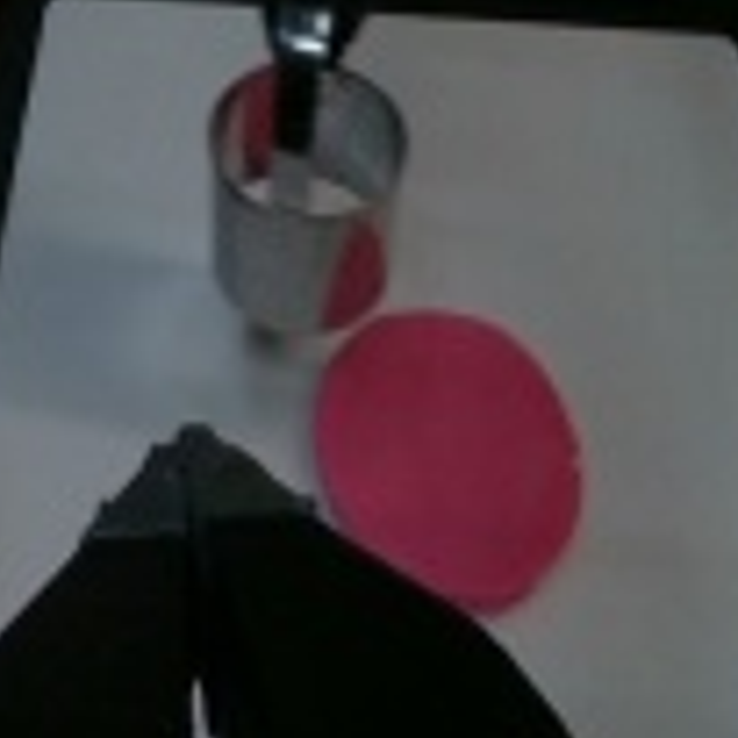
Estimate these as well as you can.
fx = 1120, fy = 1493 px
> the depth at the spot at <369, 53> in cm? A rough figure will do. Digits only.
44
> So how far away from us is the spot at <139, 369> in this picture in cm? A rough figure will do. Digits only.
35
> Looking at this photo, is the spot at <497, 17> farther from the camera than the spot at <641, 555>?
Yes
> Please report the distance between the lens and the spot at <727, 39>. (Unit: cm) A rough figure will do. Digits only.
47
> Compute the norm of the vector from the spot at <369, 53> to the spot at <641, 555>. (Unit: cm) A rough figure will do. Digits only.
18
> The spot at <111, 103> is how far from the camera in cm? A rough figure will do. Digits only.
41
